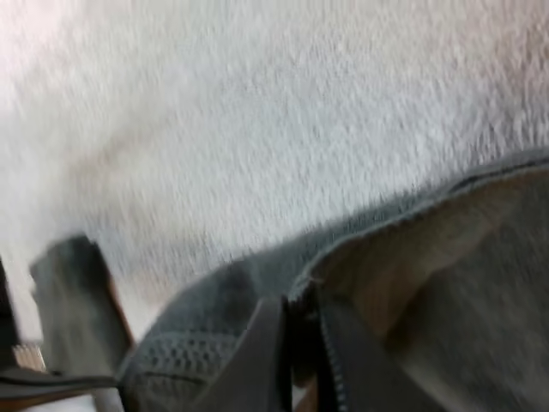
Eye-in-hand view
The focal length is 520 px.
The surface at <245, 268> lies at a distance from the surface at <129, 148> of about 14 cm.
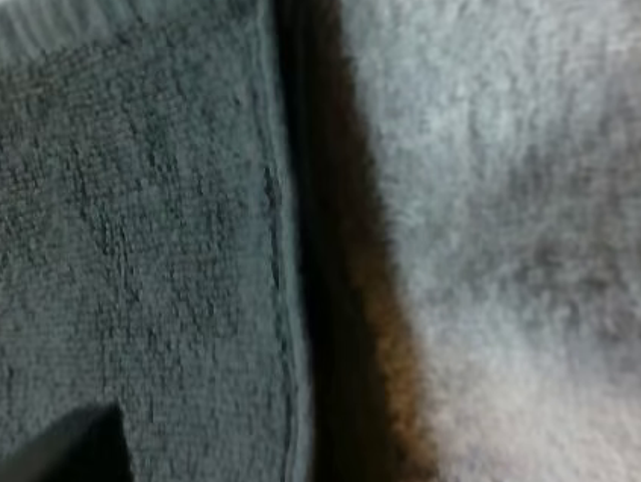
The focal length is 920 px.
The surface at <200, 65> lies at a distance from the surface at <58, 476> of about 11 cm.
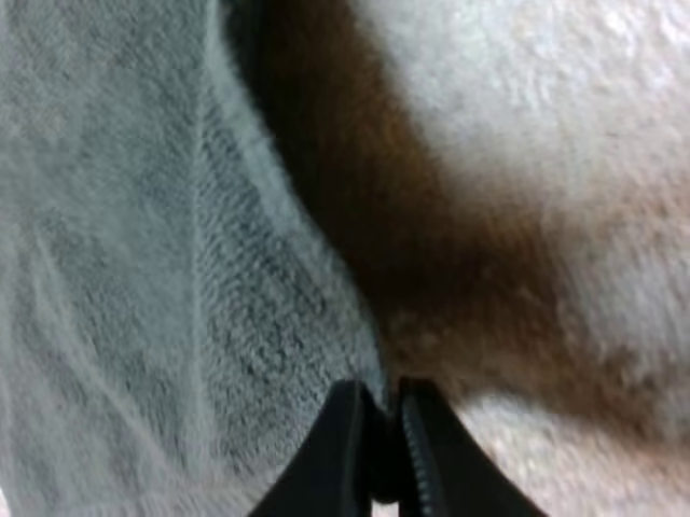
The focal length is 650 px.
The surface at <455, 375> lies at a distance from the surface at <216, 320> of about 6 cm.
